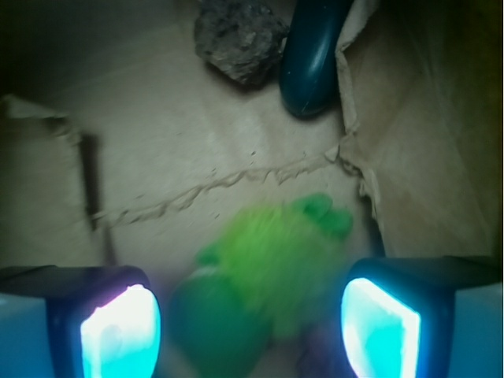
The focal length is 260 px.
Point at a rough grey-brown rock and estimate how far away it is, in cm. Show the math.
Position in the image: (239, 33)
Opposite edges: (195, 42), (281, 42)
Size in pixels = 281 - 195 = 86 px
True size ≈ 3.1 cm
Distance = focal length · true size / size in pixels = 260 · 3.1 / 86 = 9.4 cm
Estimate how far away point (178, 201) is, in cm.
10.6
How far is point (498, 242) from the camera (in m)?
0.101
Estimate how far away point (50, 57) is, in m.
0.103
